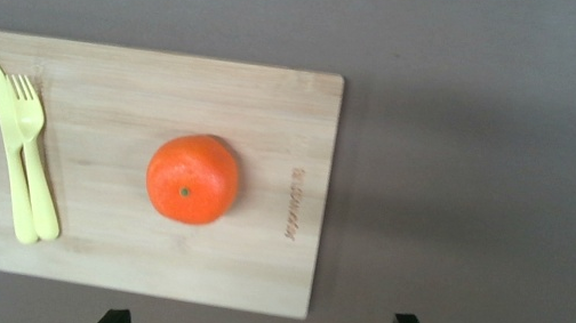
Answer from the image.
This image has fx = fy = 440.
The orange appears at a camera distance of 0.342 m.
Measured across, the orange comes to 0.072 m.
